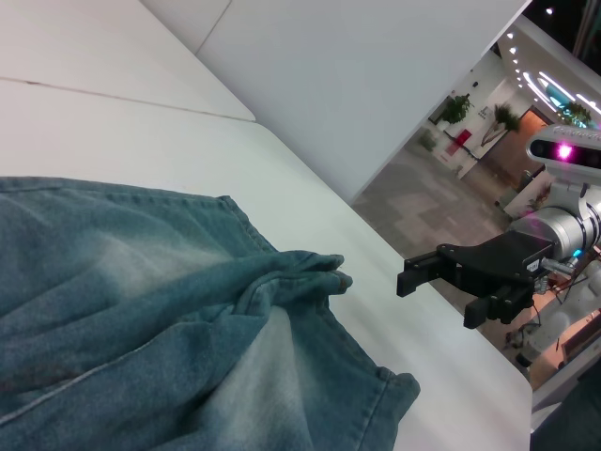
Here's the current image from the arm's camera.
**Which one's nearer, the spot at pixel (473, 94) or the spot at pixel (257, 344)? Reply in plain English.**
Between the spot at pixel (257, 344) and the spot at pixel (473, 94), the nearer to the camera turns out to be the spot at pixel (257, 344).

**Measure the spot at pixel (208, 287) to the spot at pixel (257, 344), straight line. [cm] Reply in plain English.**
The actual distance between the spot at pixel (208, 287) and the spot at pixel (257, 344) is close to 5.3 centimetres.

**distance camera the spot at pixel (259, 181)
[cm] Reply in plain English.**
The photo places the spot at pixel (259, 181) at a depth of 73.4 centimetres.

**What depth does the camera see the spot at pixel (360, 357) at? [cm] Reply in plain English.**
Measured from the camera, the spot at pixel (360, 357) is 51.7 centimetres away.

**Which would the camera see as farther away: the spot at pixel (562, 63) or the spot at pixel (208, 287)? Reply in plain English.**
Between the spot at pixel (562, 63) and the spot at pixel (208, 287), the object deeper in the scene is the spot at pixel (562, 63).

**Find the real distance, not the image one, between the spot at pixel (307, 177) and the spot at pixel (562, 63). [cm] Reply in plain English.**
The estimated distance from the spot at pixel (562, 63) to the spot at pixel (307, 177) is 615.8 centimetres.

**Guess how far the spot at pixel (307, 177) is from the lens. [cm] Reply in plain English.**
The estimated depth of the spot at pixel (307, 177) from the camera is 89.1 centimetres.

